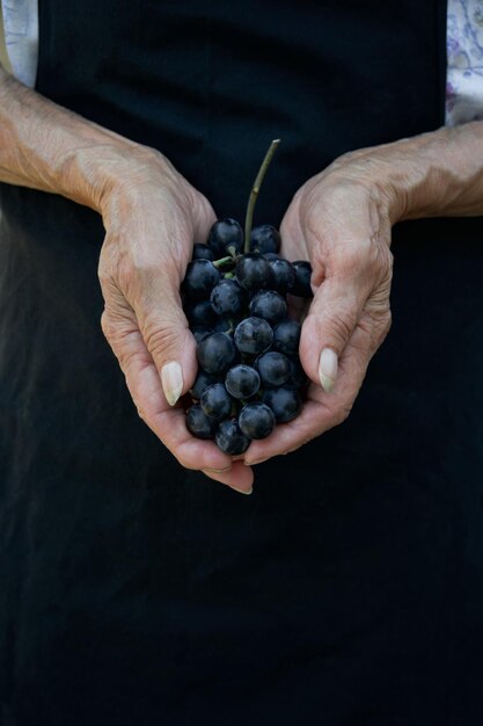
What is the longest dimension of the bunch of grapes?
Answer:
17.5 centimetres
